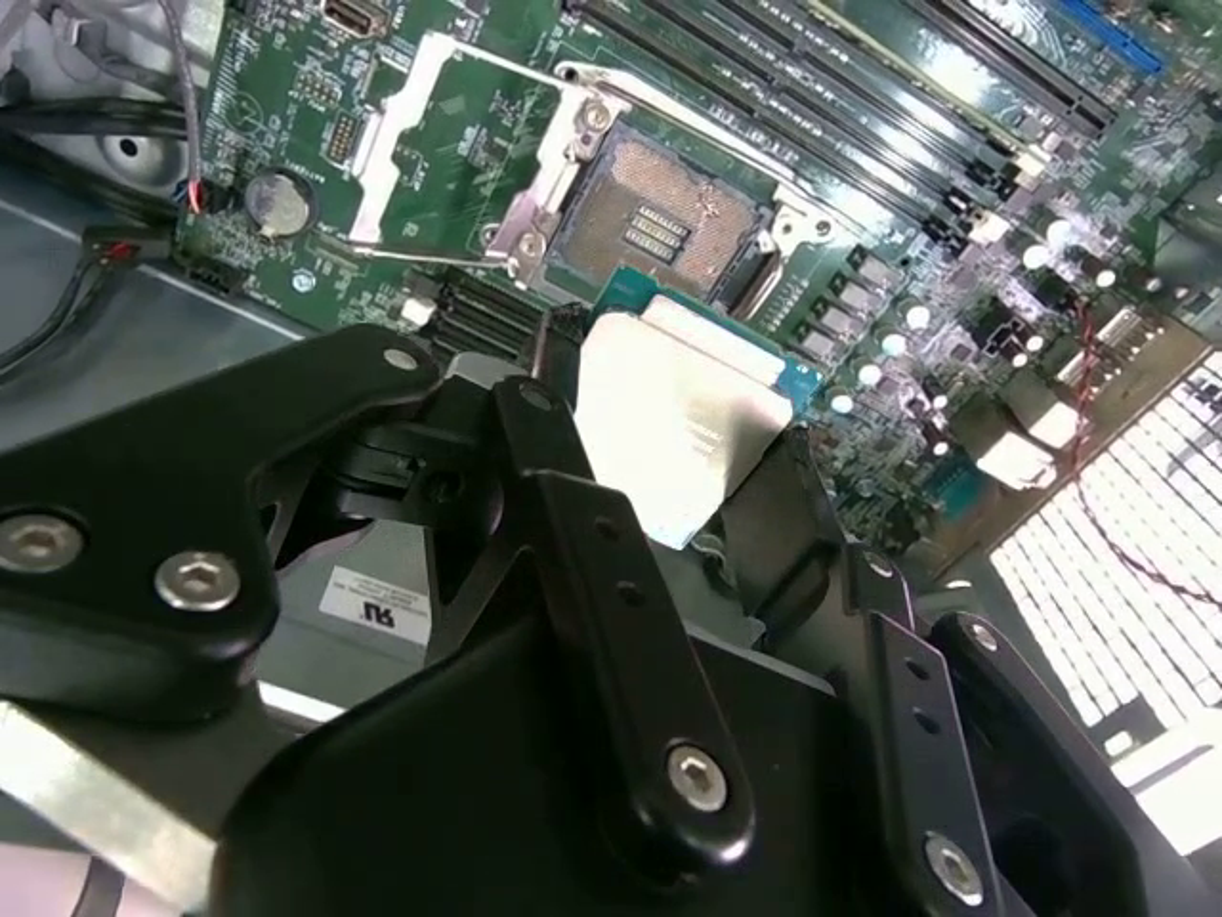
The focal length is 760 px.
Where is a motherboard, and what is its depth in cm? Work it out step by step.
Location: (898, 190)
Opposite edges: (193, 275), (1163, 275)
Apparent span = 1163 − 193 = 970 px
Physical span ≈ 33.2 cm
Distance from the camera = focal length × physical span ÷ apparent span = 760 × 33.2 ÷ 970 = 26.0 cm
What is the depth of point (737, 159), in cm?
23.5
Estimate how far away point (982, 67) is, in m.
0.219
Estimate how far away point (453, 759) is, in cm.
6.3
